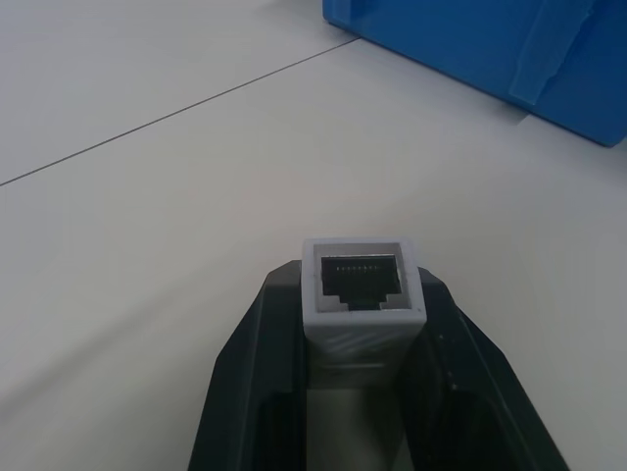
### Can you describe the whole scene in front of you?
Your dark gripper fingers are holding a small white connector with an open socket facing the camera. Below is a pale, smooth surface with a thin dark line running across it. A blue object is partly visible at the top right.

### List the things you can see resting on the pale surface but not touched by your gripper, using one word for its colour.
Blue

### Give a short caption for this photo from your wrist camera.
Gripper holding a white network coupler

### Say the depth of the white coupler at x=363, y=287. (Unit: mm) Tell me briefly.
The depth of the white coupler at x=363, y=287 is 68mm.

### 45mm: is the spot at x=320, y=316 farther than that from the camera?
Yep.

